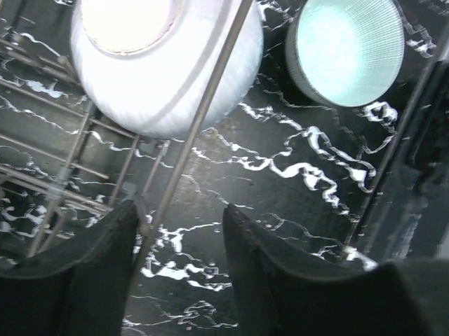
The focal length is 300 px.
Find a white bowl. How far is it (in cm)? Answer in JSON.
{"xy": [345, 38], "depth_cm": 28.5}
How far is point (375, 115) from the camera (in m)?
0.344
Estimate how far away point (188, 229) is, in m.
0.306
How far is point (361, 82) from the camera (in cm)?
27.9
